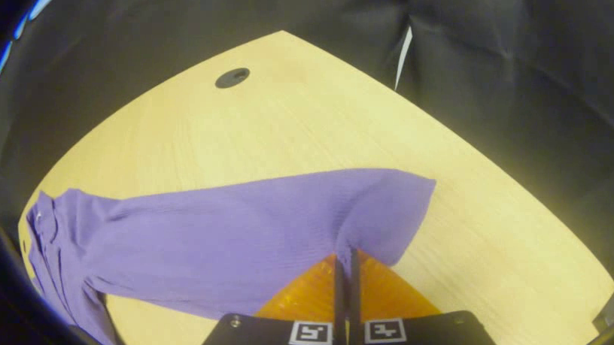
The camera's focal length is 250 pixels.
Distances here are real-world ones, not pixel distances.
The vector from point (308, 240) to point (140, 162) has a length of 24.3 centimetres.
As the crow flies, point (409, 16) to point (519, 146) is 36.2 centimetres.
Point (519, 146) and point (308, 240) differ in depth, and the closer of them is point (308, 240).
